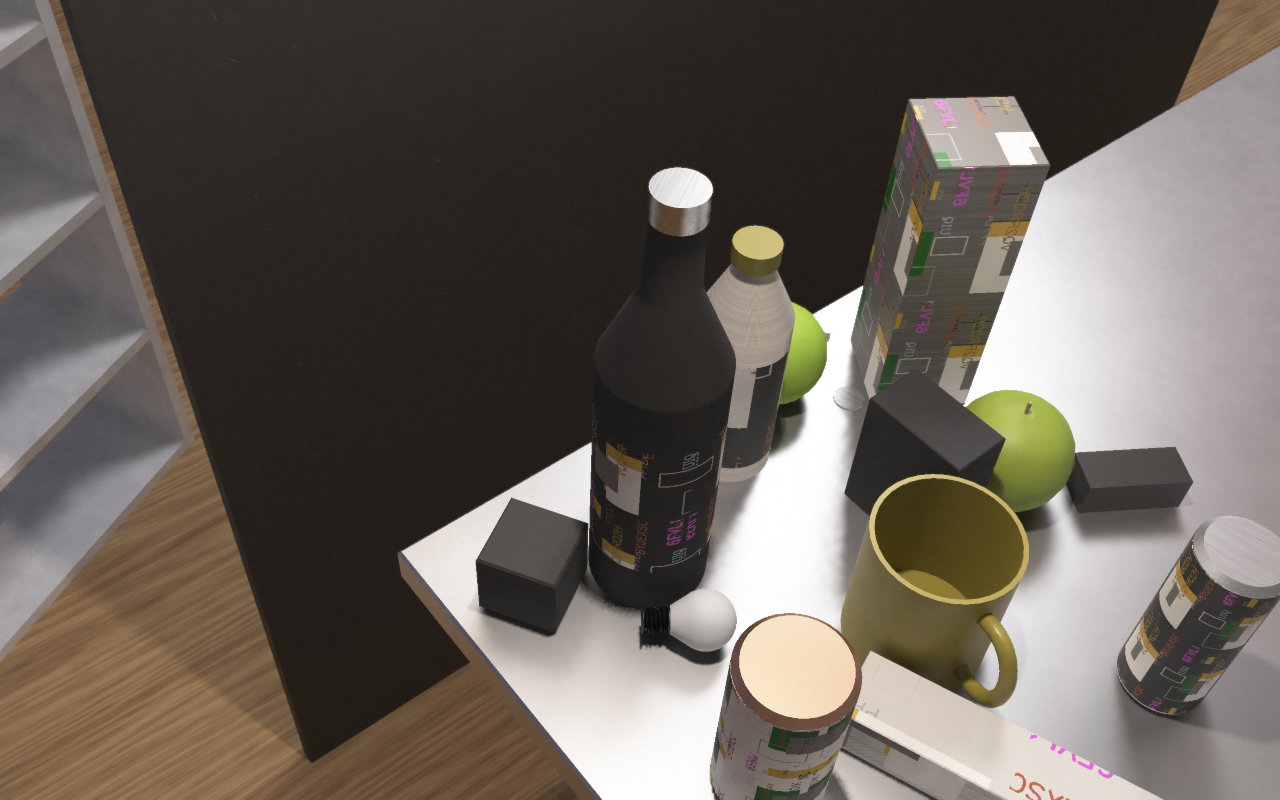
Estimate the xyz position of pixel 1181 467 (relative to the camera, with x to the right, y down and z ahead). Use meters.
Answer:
(0.365, 0.045, 0.850)

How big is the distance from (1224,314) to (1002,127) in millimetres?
337

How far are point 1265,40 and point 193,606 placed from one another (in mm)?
2559

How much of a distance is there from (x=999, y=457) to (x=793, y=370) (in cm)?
14.8

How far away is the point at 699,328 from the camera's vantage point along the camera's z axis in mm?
637

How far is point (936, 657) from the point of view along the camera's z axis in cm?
72.5

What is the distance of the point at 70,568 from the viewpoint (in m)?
1.743

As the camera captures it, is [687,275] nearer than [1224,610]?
Yes

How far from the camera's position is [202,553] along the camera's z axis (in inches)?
70.53

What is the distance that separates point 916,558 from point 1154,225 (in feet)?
1.458

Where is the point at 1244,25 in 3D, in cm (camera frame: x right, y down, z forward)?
(138.4, -85.7, 288.8)

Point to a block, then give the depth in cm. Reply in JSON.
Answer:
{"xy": [532, 564], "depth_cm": 74.4}

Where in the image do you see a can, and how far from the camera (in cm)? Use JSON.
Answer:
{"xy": [784, 710], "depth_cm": 61.0}

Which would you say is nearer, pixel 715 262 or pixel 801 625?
pixel 801 625

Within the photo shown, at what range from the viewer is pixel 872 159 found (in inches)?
61.61

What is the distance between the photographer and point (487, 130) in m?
1.108

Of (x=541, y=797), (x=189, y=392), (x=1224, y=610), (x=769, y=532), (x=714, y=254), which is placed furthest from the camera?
(x=541, y=797)

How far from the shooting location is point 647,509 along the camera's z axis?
2.337 ft

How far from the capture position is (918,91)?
5.039 ft
